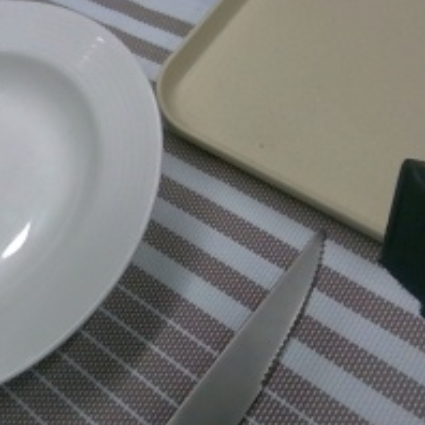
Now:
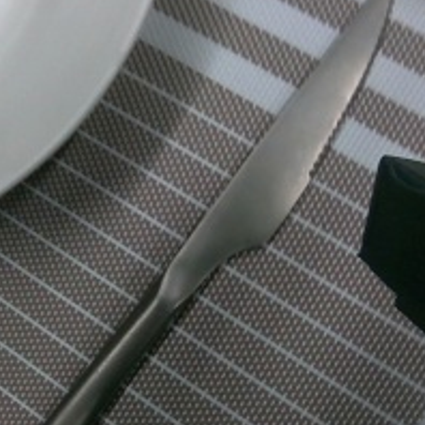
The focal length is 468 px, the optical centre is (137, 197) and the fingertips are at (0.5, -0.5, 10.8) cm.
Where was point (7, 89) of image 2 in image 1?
[31, 294]
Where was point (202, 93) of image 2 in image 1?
[180, 310]
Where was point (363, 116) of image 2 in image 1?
[305, 338]
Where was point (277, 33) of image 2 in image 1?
[238, 268]
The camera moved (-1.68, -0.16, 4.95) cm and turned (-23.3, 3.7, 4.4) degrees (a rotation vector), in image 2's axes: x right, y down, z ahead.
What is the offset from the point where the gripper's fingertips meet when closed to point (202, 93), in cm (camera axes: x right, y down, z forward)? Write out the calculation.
In image 1: (180, 310)
Lens distortion: small
Without the rotation = (180, 310) rotated by (23.3, -3.7, -4.4) degrees = (150, 114)
Parallax in x = 150 − 202 = -52 px
Pixels from centre = 150 − 137 = 13 px
Depth = (focal length × move right − pixels from centre × move ahead) / parallax = (468 × (-1.68) − 13 × 4.95) / (-52) = (-786.24 − 64.35) / (-52) = -850.59 / (-52) = 16.4 cm
Right of the camera = (x − centre x) × depth / focal length = (202 − 137) × 16.4 / 468 = 2.3 cm
Down from the camera = (y − centre y) × depth / focal length = (93 − 197) × 16.4 / 468 = -3.6 cm
Offset = (right, down, depth) − fingertips = (2.3, -3.6, 16.4) − (0.5, -0.5, 10.8) = (1.8, -3.1, 5.6) cm
Is that point where the fingertips would close? no
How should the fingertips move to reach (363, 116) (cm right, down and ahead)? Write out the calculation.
In image 1: (305, 338)
Lens distortion: small
Without the rotation = (305, 338) rotated by (23.3, -3.7, -4.4) degrees = (269, 131)
Parallax in x = 269 − 363 = -94 px
Pixels from centre = 269 − 137 = 132 px
Depth = (focal length × move right − pixels from centre × move ahead) / parallax = (468 × (-1.68) − 132 × 4.95) / (-94) = (-786.24 − 653.4) / (-94) = -1439.64 / (-94) = 15.3 cm
Right of the camera = (x − centre x) × depth / focal length = (363 − 137) × 15.3 / 468 = 7.4 cm
Down from the camera = (y − centre y) × depth / focal length = (116 − 197) × 15.3 / 468 = -2.6 cm
Offset = (right, down, depth) − fingertips = (7.4, -2.6, 15.3) − (0.5, -0.5, 10.8) = (6.9, -2.1, 4.5) cm
Is that point where the fingertips would close? no
